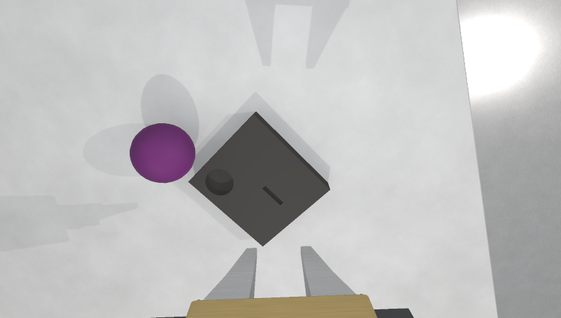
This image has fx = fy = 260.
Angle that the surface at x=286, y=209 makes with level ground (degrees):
0
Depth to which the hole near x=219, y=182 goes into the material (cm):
1.0
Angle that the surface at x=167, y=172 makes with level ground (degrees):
38
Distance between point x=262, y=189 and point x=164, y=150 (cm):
9.9
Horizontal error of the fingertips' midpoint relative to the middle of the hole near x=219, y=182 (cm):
6.7
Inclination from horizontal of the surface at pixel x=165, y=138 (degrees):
51
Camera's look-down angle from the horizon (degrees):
72
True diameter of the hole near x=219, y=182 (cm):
2.9
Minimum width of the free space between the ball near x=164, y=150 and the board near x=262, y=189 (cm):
0.8
